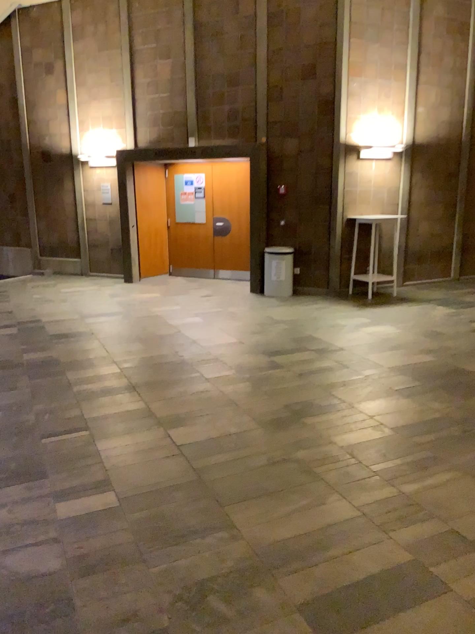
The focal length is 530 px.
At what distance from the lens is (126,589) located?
2076 mm

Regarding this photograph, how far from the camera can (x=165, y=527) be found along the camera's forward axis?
2.47m

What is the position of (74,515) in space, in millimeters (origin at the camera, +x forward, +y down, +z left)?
(2566, 1000, 792)

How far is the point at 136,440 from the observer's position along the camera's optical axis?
334 centimetres

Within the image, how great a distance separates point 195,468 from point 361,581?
1176mm

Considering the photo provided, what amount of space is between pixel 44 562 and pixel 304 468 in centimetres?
143

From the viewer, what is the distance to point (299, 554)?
227cm

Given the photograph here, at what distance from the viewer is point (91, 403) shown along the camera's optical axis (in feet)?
12.9

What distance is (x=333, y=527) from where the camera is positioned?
2.45 m

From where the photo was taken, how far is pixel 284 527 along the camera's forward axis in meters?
2.46

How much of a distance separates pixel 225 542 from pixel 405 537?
2.68ft

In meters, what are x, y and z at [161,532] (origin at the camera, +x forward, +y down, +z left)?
(2.43, 1.03, 0.35)

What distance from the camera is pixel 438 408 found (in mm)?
3789

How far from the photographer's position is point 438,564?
220cm

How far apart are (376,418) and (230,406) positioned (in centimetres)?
104

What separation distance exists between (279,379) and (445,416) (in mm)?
1339

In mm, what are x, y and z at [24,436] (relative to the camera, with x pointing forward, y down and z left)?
(3420, 818, 1377)
